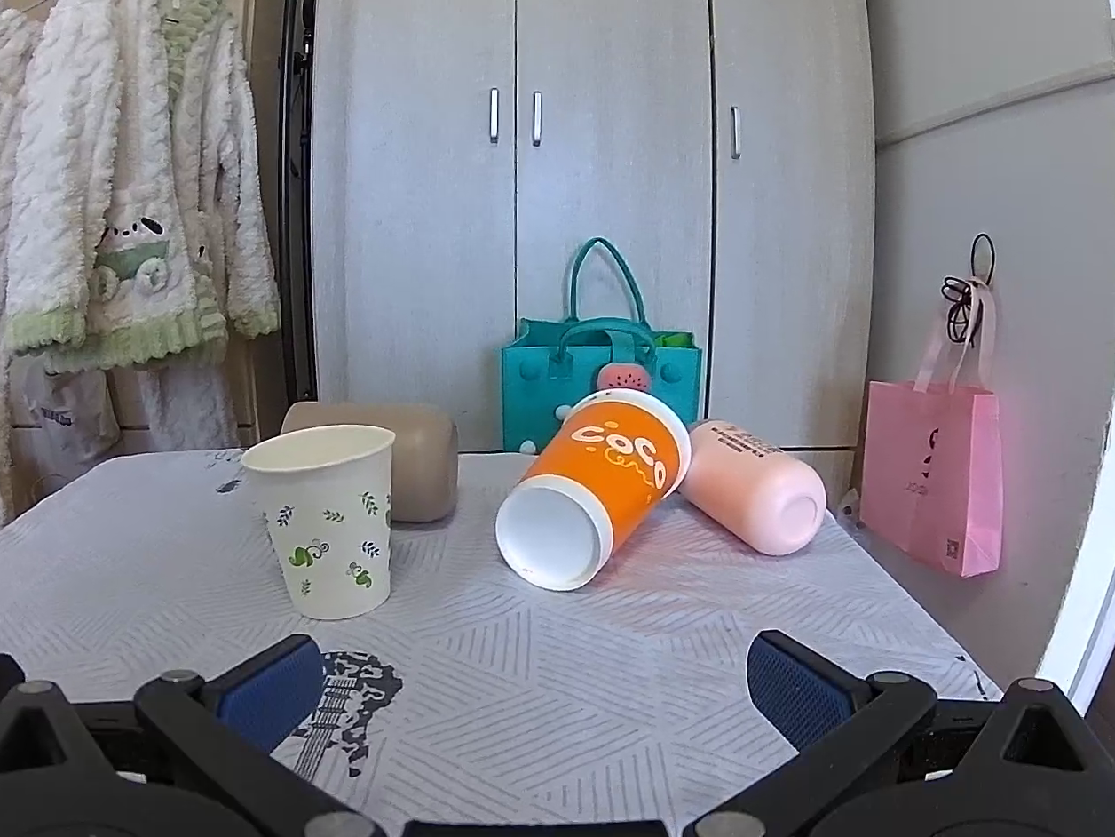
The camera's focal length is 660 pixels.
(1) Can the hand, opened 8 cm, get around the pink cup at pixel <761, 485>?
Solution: yes
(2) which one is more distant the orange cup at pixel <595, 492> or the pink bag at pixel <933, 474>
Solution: the pink bag
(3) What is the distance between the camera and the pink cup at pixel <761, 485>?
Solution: 35.6 cm
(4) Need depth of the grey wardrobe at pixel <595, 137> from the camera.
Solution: 98.4 cm
